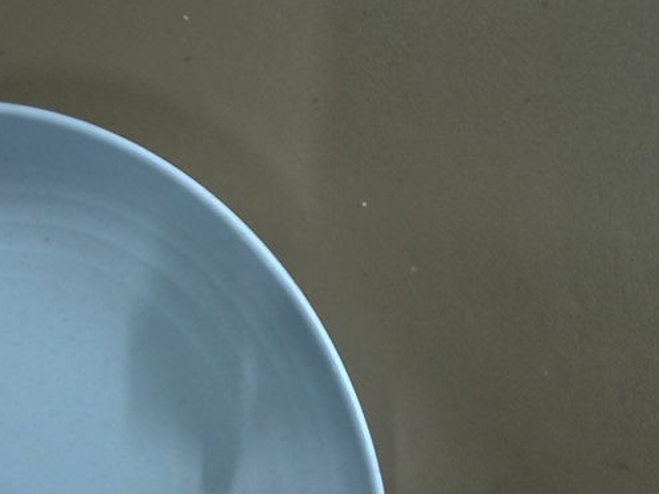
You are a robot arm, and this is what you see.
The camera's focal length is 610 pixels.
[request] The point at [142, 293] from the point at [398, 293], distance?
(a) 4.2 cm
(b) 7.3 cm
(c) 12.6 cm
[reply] b
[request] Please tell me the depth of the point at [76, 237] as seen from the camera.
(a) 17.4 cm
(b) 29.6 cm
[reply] a
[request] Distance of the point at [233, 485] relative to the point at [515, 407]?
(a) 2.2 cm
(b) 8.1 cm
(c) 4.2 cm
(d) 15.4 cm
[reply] b
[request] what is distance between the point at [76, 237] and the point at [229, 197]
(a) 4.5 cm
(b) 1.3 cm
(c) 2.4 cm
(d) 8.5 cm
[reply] a
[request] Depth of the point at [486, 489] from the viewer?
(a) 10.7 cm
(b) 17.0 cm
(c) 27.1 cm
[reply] b
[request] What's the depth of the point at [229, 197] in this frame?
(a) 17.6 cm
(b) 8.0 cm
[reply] a
